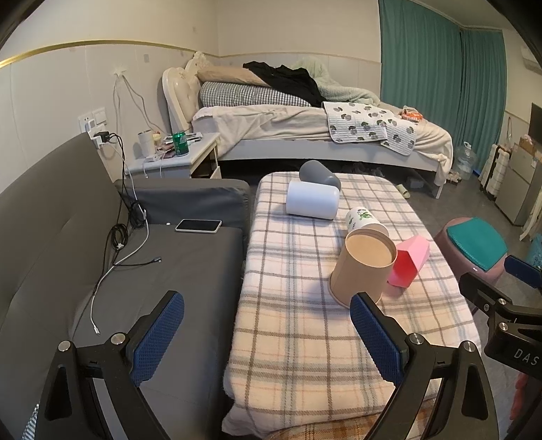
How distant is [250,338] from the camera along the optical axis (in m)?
0.245

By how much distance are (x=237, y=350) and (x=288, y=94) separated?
1.536 m

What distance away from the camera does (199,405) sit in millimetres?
301

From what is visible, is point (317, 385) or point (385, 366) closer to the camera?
point (385, 366)

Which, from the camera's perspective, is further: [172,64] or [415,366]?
[172,64]

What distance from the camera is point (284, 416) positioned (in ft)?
0.534

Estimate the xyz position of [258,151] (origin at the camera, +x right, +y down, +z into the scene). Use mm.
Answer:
(-82, -453, 1376)

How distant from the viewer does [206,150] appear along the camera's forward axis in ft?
3.496

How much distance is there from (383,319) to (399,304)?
257 mm

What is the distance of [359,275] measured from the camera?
240 mm

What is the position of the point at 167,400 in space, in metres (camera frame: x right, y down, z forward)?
(-0.214, 0.371, 0.292)

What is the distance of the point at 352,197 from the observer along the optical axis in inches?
20.35

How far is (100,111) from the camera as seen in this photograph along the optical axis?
63.7 cm

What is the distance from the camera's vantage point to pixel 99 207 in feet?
1.886

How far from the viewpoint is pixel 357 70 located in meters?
2.124

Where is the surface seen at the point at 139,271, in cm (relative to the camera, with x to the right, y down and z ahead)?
(-41.5, 15.8, 57.7)

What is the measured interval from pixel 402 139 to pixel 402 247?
132.8 centimetres

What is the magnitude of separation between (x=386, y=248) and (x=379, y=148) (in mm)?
1311

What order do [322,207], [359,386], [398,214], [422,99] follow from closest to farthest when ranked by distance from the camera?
1. [359,386]
2. [322,207]
3. [398,214]
4. [422,99]

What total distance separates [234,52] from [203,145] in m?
2.018

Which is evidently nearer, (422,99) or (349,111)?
(349,111)

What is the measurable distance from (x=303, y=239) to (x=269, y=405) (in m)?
0.284

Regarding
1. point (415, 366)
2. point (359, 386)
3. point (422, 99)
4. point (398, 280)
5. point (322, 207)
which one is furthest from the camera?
point (422, 99)
